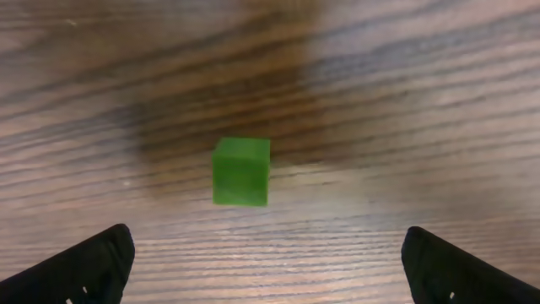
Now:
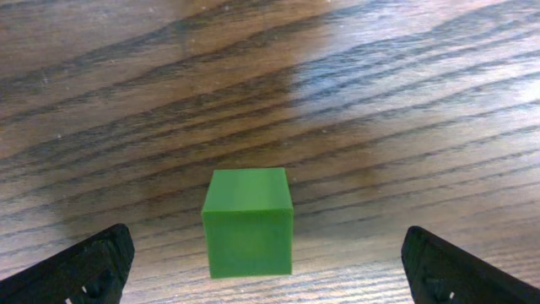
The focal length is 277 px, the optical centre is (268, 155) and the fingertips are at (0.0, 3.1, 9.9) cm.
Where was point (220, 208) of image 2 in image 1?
[223, 155]
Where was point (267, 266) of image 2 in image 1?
[250, 198]
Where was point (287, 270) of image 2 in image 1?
[263, 204]
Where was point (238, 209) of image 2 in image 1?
[235, 156]
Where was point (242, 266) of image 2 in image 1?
[234, 195]
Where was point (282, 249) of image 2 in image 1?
[260, 188]
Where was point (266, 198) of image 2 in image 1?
[253, 153]
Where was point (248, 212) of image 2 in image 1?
[241, 159]
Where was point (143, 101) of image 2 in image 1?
[177, 88]
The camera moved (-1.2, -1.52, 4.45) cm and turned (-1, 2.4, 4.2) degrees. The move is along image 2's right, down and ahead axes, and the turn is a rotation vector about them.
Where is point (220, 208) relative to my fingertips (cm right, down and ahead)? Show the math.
Match in image 1: (223, 155)
Lens distortion: small
With the camera's turn undone = (223, 155) rotated by (1, -2.4, -4.2) degrees = (211, 154)
Disparity in y = 154 - 208 = -54 px
Pixels from centre = 154 - 155 = -1 px
Depth = (focal length · move down - pixels from centre · move ahead) / disparity = (277 · (-1.52) - (-1) · 4.45) / (-54) = (-421.04 - (-4.45)) / (-54) = -416.59 / (-54) = 7.7 cm
Right of the camera = (x - centre x) · depth / focal length = (220 - 268) · 7.7 / 277 = -1.3 cm
Down from the camera = (y - centre y) · depth / focal length = (208 - 155) · 7.7 / 277 = 1.5 cm
Offset = (right, down, depth) - fingertips = (-1.3, 1.5, 7.7) - (0.0, 3.1, 9.9) = (-1.3, -1.6, -2.2) cm
Between the fingers? no
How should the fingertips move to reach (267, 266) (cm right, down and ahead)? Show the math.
Match in image 1: (250, 198)
Lens distortion: small
With the camera's turn undone = (250, 198) rotated by (1, -2.4, -4.2) degrees = (241, 195)
Disparity in y = 195 - 266 = -71 px
Pixels from centre = 195 - 155 = 40 px
Depth = (focal length · move down - pixels from centre · move ahead) / disparity = (277 · (-1.52) - 40 · 4.45) / (-71) = (-421.04 - 178) / (-71) = -599.04 / (-71) = 8.4 cm
Right of the camera = (x - centre x) · depth / focal length = (267 - 268) · 8.4 / 277 = 0.0 cm
Down from the camera = (y - centre y) · depth / focal length = (266 - 155) · 8.4 / 277 = 3.4 cm
Offset = (right, down, depth) - fingertips = (0.0, 3.4, 8.4) - (0.0, 3.1, 9.9) = (0.0, 0.3, -1.5) cm
Between the fingers? yes
